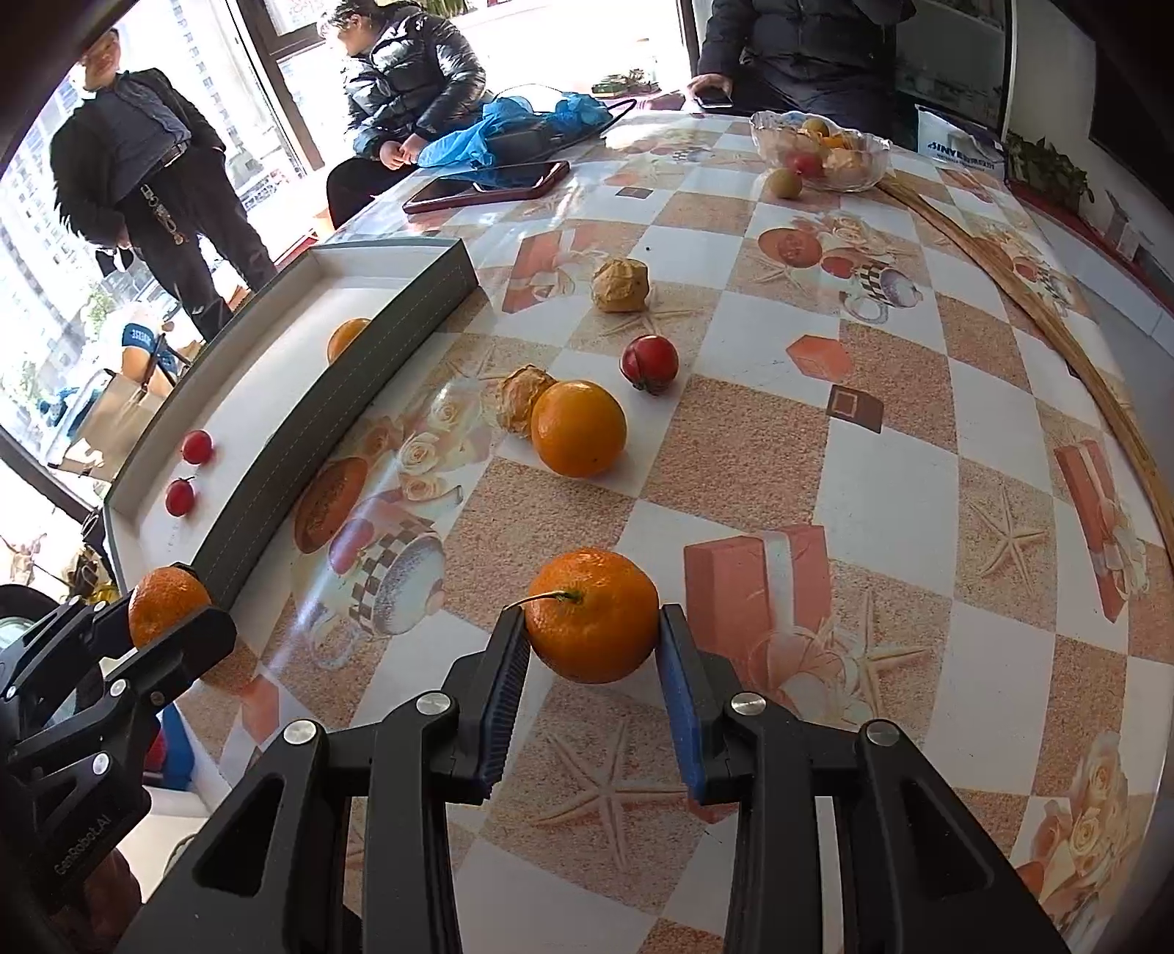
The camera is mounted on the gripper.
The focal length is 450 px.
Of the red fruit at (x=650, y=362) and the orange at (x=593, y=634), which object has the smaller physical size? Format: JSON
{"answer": "red fruit"}
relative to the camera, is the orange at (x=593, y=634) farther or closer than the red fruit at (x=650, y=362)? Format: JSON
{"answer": "closer"}
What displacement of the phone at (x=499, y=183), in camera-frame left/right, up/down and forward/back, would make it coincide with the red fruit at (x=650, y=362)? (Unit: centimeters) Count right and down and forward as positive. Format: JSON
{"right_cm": 10.8, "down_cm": 23.8, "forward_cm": -16.4}
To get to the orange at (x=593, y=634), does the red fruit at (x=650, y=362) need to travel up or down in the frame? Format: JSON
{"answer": "down"}
